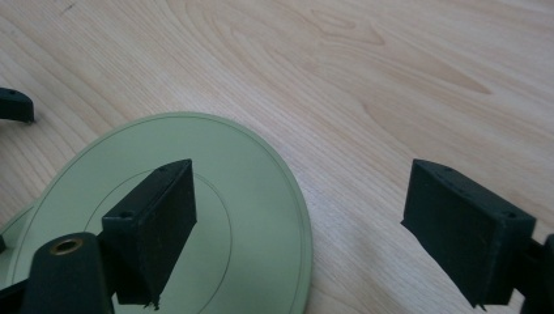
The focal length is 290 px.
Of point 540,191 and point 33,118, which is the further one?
point 33,118

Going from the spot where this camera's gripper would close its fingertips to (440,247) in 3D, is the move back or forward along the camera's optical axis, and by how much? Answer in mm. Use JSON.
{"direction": "back", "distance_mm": 34}

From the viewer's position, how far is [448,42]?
188mm

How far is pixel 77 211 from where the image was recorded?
0.515 feet

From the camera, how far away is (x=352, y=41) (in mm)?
199

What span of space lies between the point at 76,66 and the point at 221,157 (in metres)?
0.160

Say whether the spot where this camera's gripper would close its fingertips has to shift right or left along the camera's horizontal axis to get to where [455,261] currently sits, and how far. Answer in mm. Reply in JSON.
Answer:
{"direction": "right", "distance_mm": 38}

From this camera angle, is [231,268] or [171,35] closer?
[231,268]

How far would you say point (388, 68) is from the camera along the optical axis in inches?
7.34

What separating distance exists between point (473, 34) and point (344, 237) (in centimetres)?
16.1

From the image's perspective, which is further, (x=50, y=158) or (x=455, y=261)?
(x=50, y=158)

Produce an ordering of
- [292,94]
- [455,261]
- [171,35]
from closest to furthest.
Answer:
[455,261] → [292,94] → [171,35]

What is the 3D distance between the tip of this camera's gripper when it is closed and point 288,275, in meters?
0.054

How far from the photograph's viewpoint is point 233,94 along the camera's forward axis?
0.638 ft

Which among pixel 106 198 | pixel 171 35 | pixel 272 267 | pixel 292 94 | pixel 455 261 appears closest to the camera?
pixel 455 261

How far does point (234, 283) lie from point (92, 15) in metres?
0.257

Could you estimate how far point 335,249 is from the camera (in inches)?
5.83

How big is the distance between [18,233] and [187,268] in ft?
0.341

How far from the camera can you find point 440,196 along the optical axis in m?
0.078

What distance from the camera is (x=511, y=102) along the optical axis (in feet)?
0.544

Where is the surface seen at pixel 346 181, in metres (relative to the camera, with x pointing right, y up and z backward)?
(0.040, -0.014, -0.161)

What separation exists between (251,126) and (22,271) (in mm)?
144

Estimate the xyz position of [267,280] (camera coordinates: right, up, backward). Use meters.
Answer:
(-0.004, -0.058, -0.134)

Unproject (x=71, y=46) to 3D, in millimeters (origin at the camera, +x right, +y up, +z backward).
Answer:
(-171, 92, -234)

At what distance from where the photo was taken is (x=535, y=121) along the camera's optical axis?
0.524 ft

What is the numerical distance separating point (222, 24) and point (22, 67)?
170 millimetres

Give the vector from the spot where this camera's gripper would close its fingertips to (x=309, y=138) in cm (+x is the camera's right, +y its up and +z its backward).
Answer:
(1.1, 1.8, -6.2)
